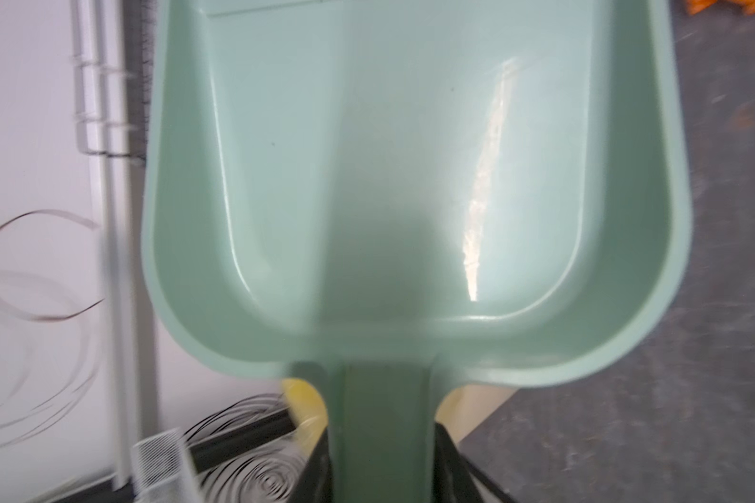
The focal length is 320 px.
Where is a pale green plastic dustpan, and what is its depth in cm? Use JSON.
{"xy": [418, 207], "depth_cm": 10.8}
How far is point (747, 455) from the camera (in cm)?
28.5
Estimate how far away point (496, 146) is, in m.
0.103
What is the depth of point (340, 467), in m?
0.075
